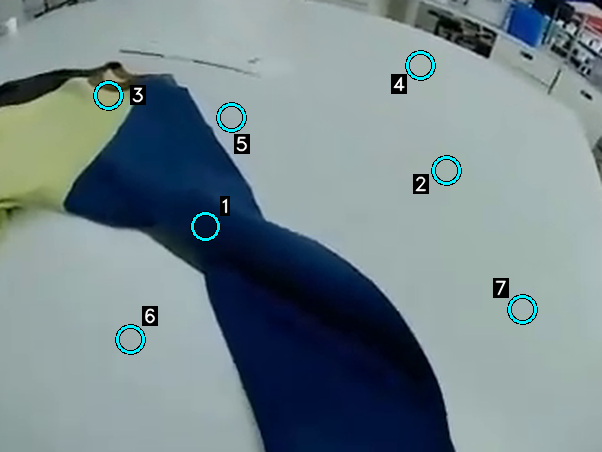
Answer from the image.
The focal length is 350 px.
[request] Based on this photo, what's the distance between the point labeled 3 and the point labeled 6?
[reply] 29.3 cm
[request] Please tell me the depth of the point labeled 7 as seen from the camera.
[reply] 19.5 cm
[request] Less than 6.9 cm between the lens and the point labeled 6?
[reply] no
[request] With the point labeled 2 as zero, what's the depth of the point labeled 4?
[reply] 22.1 cm
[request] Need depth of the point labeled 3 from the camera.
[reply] 32.3 cm
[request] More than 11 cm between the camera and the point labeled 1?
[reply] yes
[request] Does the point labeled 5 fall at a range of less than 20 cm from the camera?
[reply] no
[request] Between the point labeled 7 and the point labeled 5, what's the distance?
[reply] 28.1 cm
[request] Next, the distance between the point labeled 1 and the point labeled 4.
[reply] 48.6 cm
